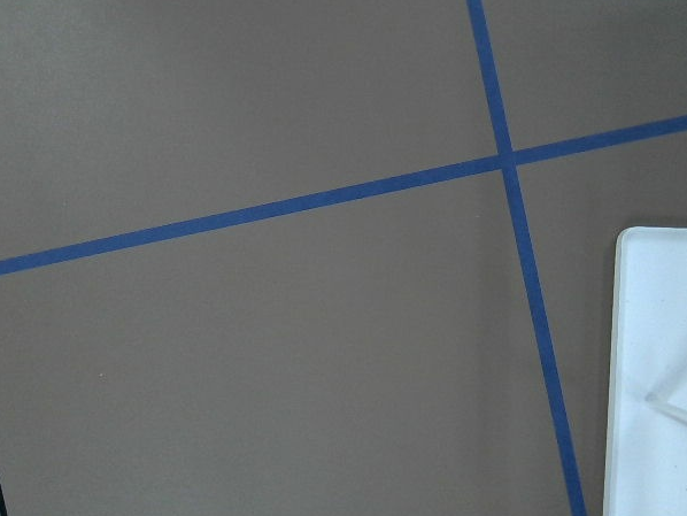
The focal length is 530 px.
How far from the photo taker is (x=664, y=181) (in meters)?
0.364

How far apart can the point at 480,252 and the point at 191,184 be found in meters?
0.207

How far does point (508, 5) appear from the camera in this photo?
1.209 ft

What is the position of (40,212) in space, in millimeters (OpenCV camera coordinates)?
(-214, -32, 379)

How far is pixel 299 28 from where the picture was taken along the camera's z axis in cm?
37.3

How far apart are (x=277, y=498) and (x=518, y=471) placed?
0.169 meters

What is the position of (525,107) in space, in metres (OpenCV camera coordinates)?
(0.125, -0.103, 0.368)

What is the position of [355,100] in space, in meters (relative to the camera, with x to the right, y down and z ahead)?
(0.008, -0.109, 0.372)

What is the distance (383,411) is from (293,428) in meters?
0.064

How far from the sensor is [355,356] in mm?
371

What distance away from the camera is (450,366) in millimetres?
369

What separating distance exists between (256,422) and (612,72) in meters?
0.344

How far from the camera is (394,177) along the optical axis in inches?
14.59

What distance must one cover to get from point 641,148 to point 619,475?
22.4 cm

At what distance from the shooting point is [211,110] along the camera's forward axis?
37.5 centimetres

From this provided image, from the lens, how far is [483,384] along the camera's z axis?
368 millimetres

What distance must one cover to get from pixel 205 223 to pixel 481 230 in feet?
0.631

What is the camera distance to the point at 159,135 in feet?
1.234
